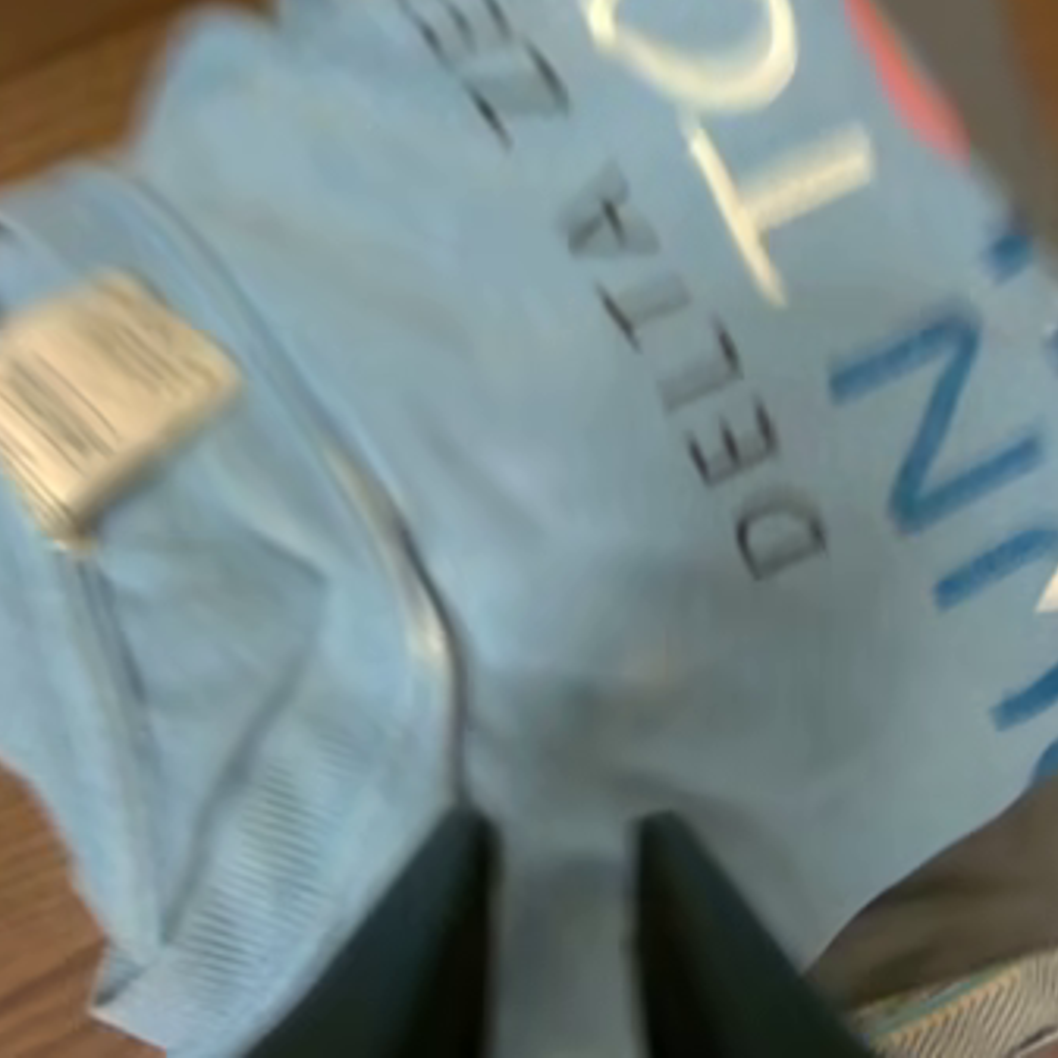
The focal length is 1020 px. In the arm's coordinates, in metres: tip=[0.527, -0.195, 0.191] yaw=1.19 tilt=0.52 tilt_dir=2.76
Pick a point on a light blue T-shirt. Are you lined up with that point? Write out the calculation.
Light blue T-shirt: at (698, 510)
Where the gripper would land: (560, 729)
Error right in the picture ≈ 0.023 m
Error up in the picture ≈ 0.038 m
Picture right, in the arm's axes = (cos(yaw), sin(yaw)) = (cos(1.19), sin(1.19)) = (0.372, 0.928)
Picture up, in the arm's axes = (-sin(yaw), cos(yaw)) = (-0.928, 0.372)
Move = error right · picture right + error up · picture up = 0.023 · (0.372, 0.928) + 0.038 · (-0.928, 0.372) = (-0.027, 0.035) m
Target = tip + move = (0.527, -0.195) + (-0.027, 0.035) = (0.500, -0.160) m
Length of the move = √((-0.027)² + 0.035²) = 0.044 m
Lined up (within 0.02 m)? 0.044 ≥ 0.02, so no
